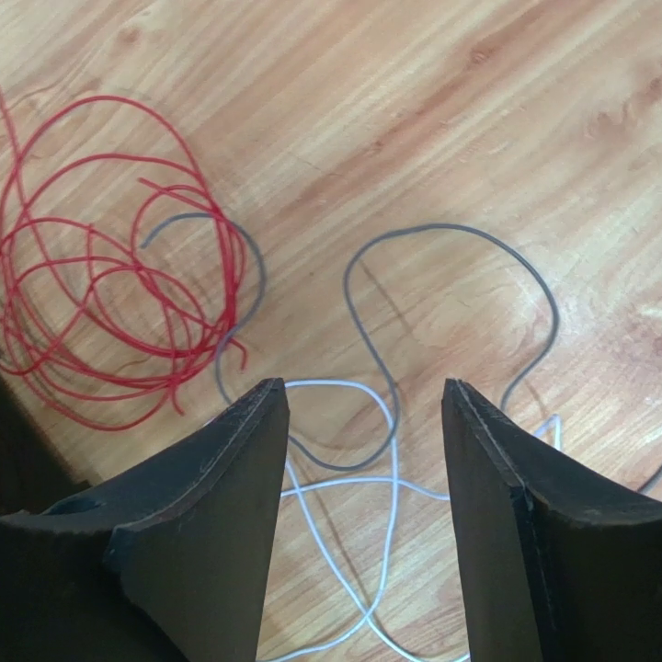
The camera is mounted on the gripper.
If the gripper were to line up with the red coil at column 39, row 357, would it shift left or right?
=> In the photo, the red coil is found to the left of the gripper.
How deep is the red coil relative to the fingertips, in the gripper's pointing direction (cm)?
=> Along where the gripper points, the separation between its tips and the red coil is 9.5 cm.
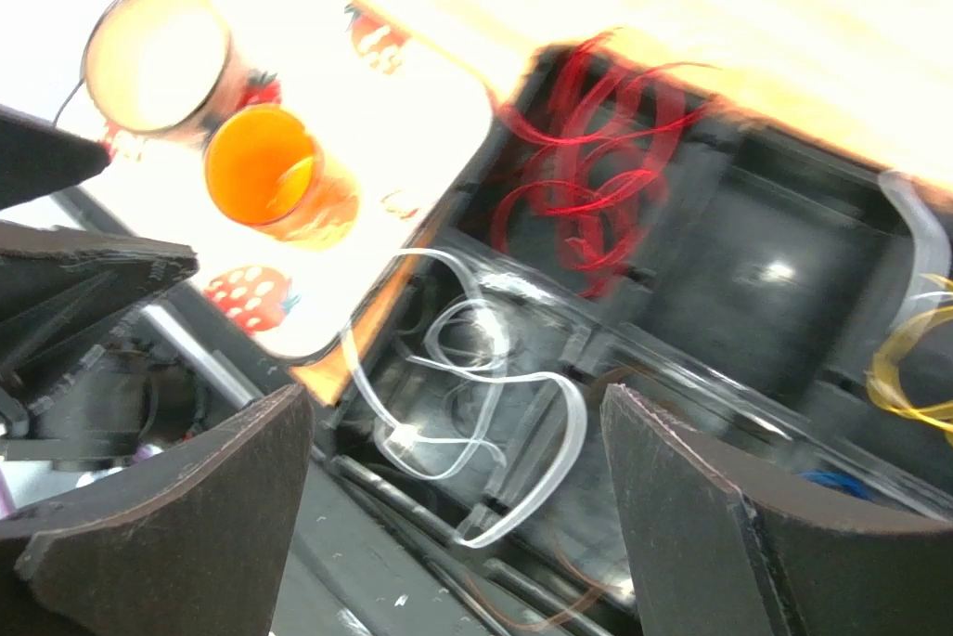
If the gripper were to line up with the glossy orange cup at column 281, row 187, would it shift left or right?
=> In the photo, the glossy orange cup at column 281, row 187 is found to the left of the gripper.
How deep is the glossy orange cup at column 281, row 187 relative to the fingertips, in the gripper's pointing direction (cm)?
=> Along where the gripper points, the separation between its tips and the glossy orange cup at column 281, row 187 is 31.5 cm.
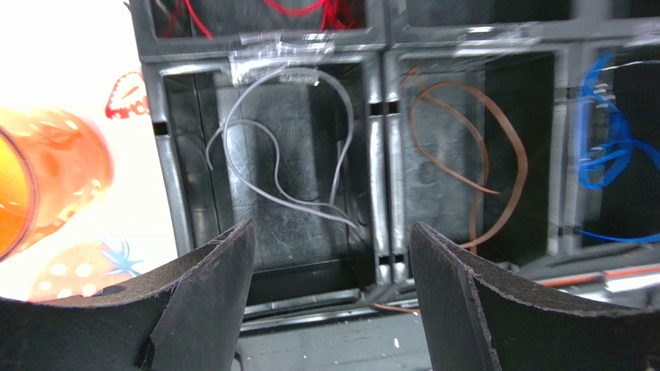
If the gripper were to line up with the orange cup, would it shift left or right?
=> In the photo, the orange cup is found to the left of the gripper.
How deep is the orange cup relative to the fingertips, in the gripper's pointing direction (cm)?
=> Along where the gripper points, the separation between its tips and the orange cup is 3.6 cm.
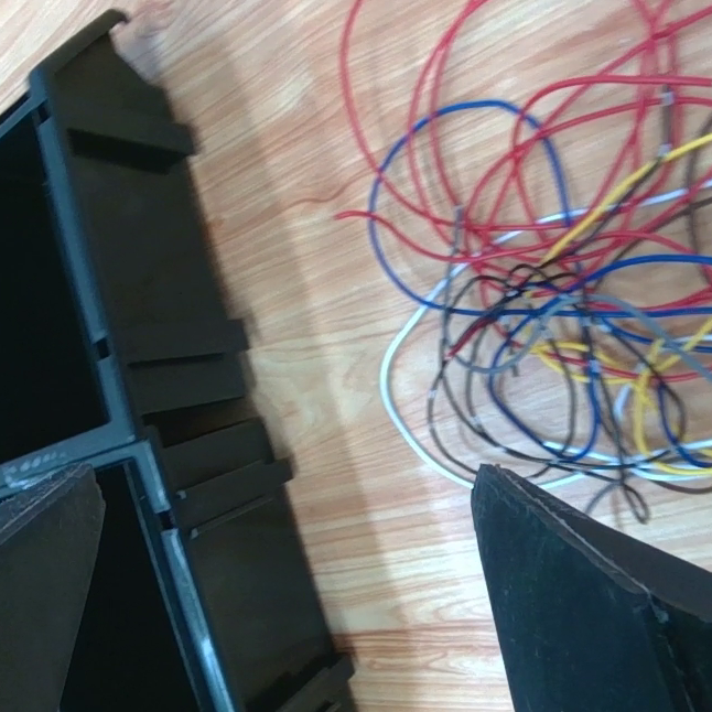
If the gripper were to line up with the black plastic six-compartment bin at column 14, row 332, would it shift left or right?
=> In the photo, the black plastic six-compartment bin at column 14, row 332 is found to the left of the gripper.
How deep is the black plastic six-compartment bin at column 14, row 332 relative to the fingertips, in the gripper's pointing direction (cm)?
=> Along where the gripper points, the separation between its tips and the black plastic six-compartment bin at column 14, row 332 is 16.5 cm.
